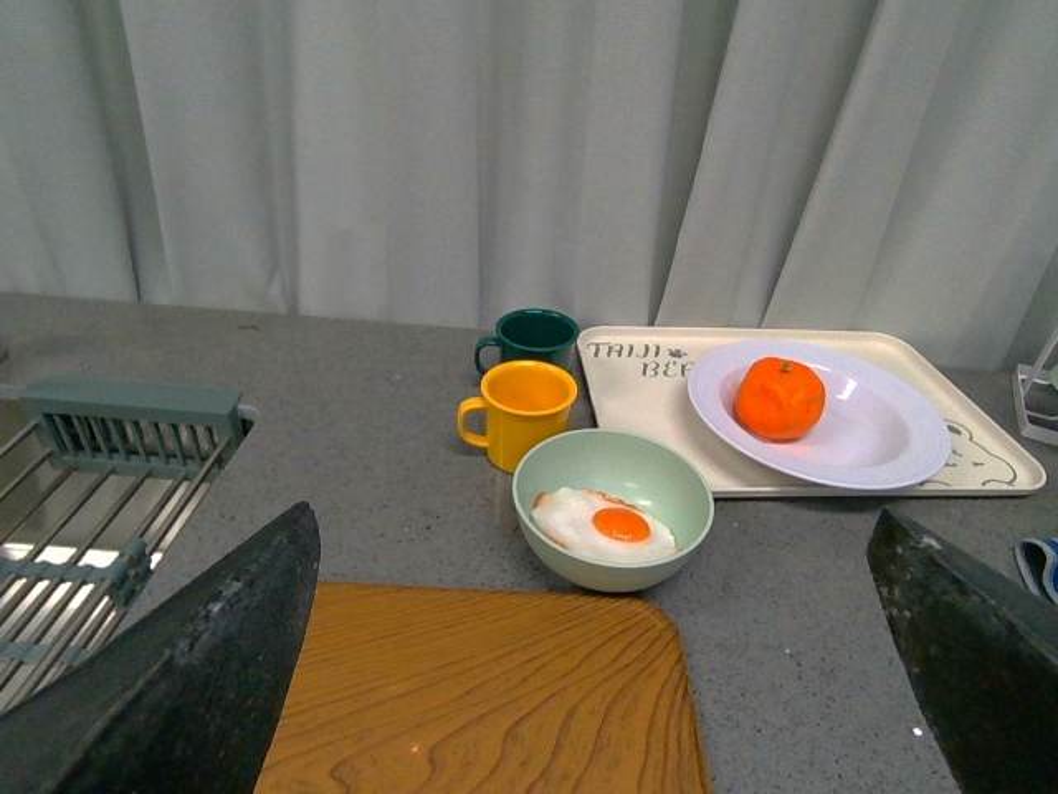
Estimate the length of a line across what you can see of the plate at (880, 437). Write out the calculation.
Actual size ≈ 22.7 cm
Edge pixels: (692, 372), (947, 457)
Apparent size = √((947 − 692)² + (457 − 372)²) = 269 px
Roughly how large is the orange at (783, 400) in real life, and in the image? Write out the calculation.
Actual size ≈ 7.2 cm
Edge pixels: (739, 386), (821, 413)
Apparent size = √((821 − 739)² + (413 − 386)²) = 86 px
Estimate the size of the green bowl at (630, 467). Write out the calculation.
Actual size ≈ 13.3 cm
Edge pixels: (516, 510), (713, 510)
Apparent size = 713 − 516 = 197 px
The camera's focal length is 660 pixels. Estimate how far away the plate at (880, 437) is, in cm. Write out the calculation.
Depth = focal length × actual size / apparent size = 660 × 22.7 / 269 = 55.7 cm
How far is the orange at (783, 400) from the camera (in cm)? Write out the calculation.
Depth = focal length × actual size / apparent size = 660 × 7.2 / 86 = 55.3 cm
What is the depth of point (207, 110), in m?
0.641
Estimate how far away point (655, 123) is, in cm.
62.6
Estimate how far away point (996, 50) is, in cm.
58.5
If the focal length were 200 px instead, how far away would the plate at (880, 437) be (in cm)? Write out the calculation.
Depth = focal length × actual size / apparent size = 200 × 22.7 / 269 = 16.9 cm
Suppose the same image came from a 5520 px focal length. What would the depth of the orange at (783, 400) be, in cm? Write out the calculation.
Depth = focal length × actual size / apparent size = 5520 × 7.2 / 86 = 462.1 cm
